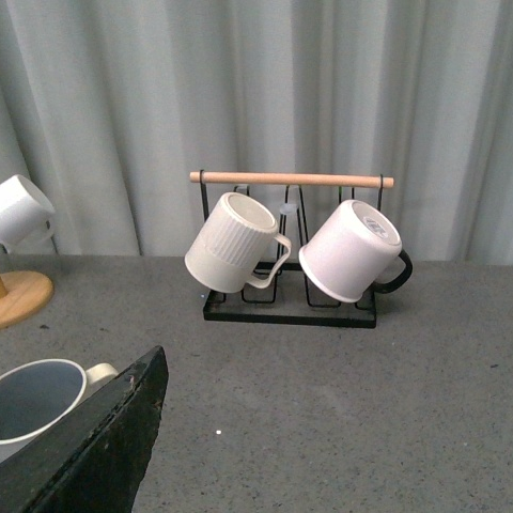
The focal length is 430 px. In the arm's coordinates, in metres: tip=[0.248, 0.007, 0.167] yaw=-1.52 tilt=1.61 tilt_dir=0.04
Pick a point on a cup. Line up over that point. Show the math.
Cup: at (24, 406)
Going straight down, the gripper lands: below the picture
Gap right in the picture ≈ -0.245 m
Gap up in the picture ≈ 0.180 m
Picture right, in the arm's axes = (cos(yaw), sin(yaw)) = (cos(-1.52), sin(-1.52)) = (0.051, -0.999)
Picture up, in the arm's axes = (-sin(yaw), cos(yaw)) = (0.999, 0.051)
Move = gap right × picture right + gap up × picture up = -0.245 × (0.051, -0.999) + 0.180 × (0.999, 0.051) = (0.167, 0.254) m
Target = tip + move = (0.248, 0.007) + (0.167, 0.254) = (0.415, 0.261) m
Length of the move = √(0.167² + 0.254²) = 0.304 m
Lined up already (within 0.02 m)? 0.304 ≥ 0.02, so no
